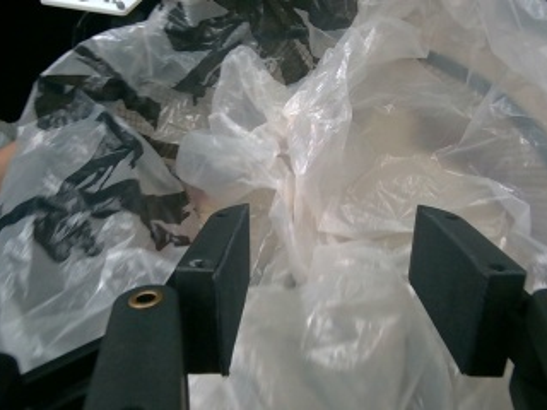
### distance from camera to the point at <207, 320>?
roughly 7.6cm

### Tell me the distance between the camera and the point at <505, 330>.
roughly 7.1cm

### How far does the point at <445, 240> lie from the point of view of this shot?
roughly 8.7cm

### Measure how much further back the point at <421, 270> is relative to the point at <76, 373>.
roughly 3.7cm

